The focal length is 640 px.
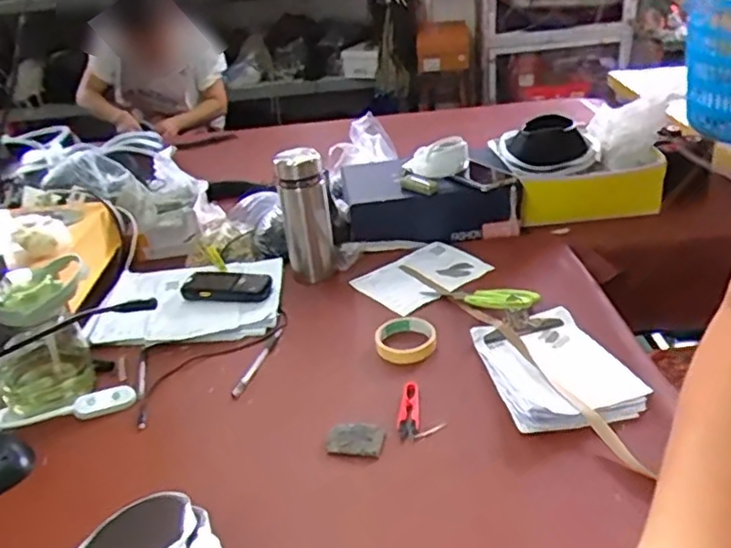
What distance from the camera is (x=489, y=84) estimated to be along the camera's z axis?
2.433m

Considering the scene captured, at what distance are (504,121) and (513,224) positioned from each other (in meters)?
0.905

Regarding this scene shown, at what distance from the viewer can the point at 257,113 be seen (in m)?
2.634

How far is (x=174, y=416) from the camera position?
851mm

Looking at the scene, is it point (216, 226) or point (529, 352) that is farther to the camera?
point (216, 226)

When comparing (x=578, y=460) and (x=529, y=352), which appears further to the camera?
(x=529, y=352)

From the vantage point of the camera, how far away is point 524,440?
0.751 meters

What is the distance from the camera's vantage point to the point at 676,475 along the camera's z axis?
14.33 inches

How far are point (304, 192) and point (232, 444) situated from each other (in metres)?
0.406

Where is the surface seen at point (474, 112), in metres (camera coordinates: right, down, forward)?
(0.331, -0.488, 1.952)

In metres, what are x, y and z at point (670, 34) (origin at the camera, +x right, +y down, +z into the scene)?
(1.135, -0.894, 2.401)

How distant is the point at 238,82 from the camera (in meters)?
2.543

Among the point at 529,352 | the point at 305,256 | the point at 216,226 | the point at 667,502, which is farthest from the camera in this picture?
the point at 216,226

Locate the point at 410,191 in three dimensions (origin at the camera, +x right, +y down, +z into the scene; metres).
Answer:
(0.080, -0.147, 1.146)

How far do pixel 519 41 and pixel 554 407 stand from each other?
2015 mm

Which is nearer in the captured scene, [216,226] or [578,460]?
[578,460]

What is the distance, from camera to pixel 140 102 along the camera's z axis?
89.91 inches

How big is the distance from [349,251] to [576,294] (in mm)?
383

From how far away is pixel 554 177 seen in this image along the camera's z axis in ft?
3.815

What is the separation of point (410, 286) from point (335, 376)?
24.1 cm

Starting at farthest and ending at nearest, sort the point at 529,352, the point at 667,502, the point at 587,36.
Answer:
1. the point at 587,36
2. the point at 529,352
3. the point at 667,502

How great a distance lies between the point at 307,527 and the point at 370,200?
60.8 cm

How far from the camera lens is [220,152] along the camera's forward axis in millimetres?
1772
